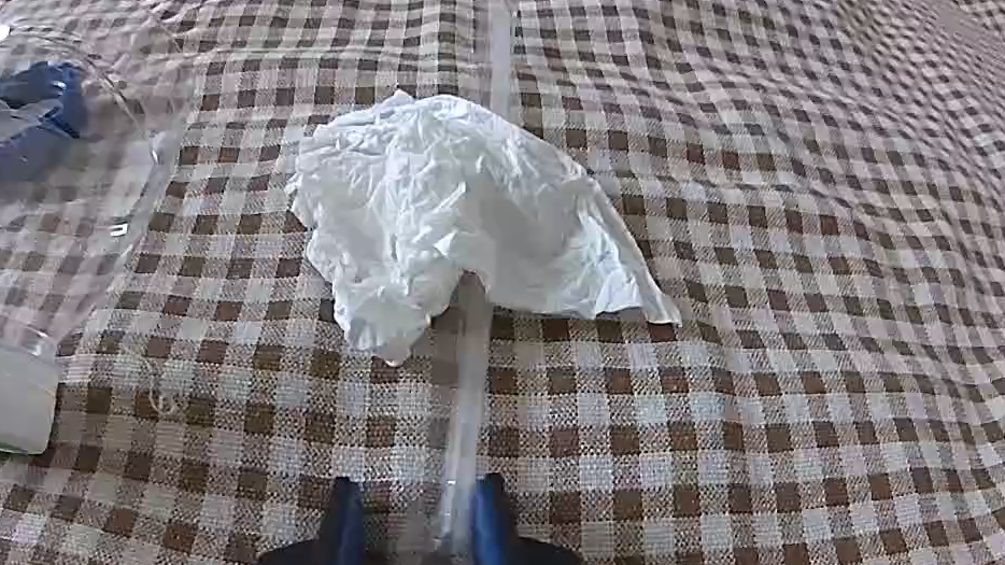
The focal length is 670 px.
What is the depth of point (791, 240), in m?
0.16
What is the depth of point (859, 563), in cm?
10.9
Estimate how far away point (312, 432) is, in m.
0.13
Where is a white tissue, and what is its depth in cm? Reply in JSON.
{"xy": [409, 194], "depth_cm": 14.6}
